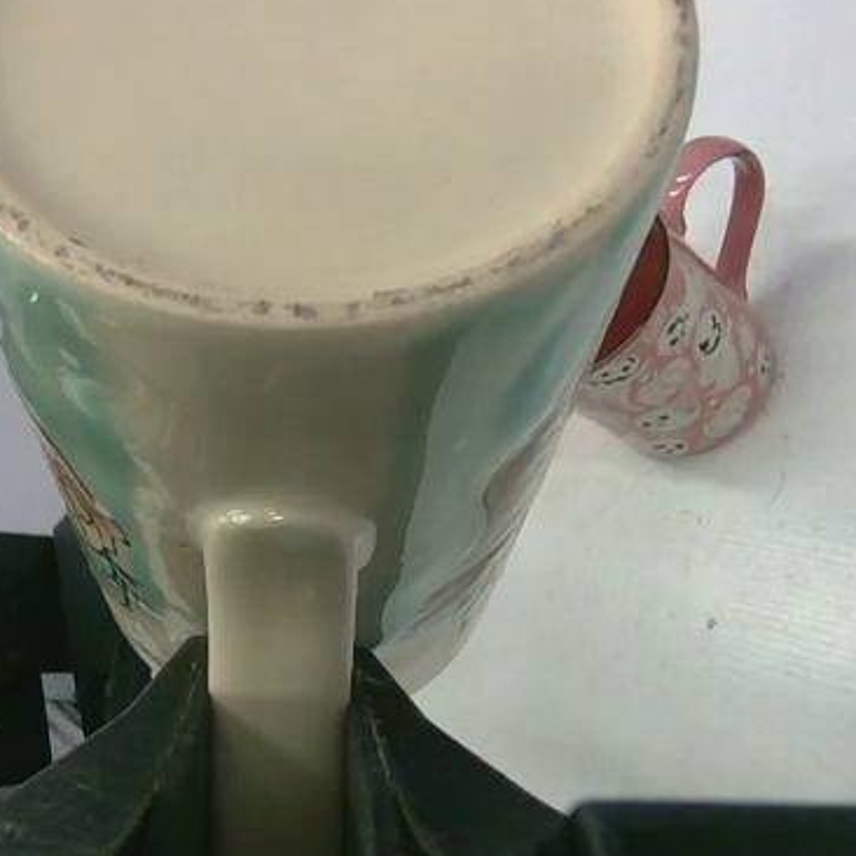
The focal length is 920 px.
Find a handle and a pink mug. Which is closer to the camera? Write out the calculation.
Handle: pixel (279, 564), depth ≈ 11.0 cm
Pink mug: pixel (679, 377), depth ≈ 39.9 cm
Depths: 11.0 < 39.9
Closer: handle
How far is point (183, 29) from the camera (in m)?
0.09
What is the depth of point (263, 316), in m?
0.08
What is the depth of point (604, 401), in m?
0.41
